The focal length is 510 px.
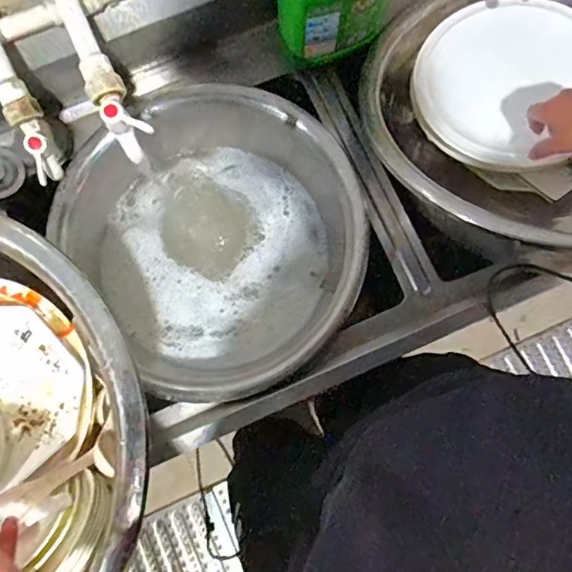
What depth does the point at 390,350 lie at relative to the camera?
747 millimetres

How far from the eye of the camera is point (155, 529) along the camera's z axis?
142.1cm

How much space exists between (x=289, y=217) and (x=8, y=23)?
18.51 inches

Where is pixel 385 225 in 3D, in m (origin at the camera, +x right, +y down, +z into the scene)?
(0.150, -0.090, 0.771)

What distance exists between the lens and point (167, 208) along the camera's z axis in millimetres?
863

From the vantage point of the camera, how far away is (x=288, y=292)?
835mm

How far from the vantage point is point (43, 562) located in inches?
20.94

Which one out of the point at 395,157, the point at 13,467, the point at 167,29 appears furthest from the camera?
the point at 167,29

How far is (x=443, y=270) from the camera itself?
0.765 m

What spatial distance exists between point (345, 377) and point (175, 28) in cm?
57.2

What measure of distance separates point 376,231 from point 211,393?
1.108 ft

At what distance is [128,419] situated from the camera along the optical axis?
1.729 feet

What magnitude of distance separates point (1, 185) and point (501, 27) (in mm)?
829

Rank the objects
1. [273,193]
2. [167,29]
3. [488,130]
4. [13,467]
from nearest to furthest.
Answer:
1. [13,467]
2. [167,29]
3. [273,193]
4. [488,130]

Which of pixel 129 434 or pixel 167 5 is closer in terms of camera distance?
pixel 129 434

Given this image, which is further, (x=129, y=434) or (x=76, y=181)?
(x=76, y=181)

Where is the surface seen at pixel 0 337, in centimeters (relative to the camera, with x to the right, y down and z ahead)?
(-33.6, 6.1, 60.5)

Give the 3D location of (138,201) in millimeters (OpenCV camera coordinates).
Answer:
(-250, -144, 871)

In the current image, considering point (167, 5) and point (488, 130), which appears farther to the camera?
point (488, 130)

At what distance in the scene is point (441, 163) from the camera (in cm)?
82.7

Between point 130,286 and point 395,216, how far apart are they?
434 millimetres

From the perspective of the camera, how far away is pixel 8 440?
0.582 meters

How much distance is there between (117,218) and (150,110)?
0.190 metres
